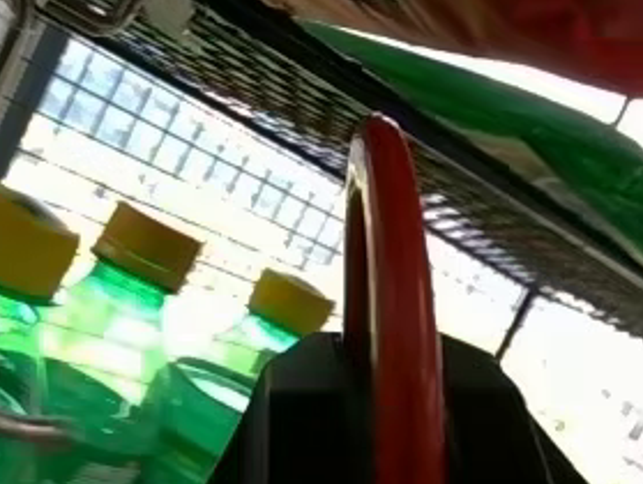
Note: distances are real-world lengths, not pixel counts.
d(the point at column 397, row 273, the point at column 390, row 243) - 0.3 cm
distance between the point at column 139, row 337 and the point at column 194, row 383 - 3.6 cm
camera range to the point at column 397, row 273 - 7.2 cm
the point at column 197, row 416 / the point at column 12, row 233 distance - 12.4 cm
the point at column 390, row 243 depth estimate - 7.3 cm
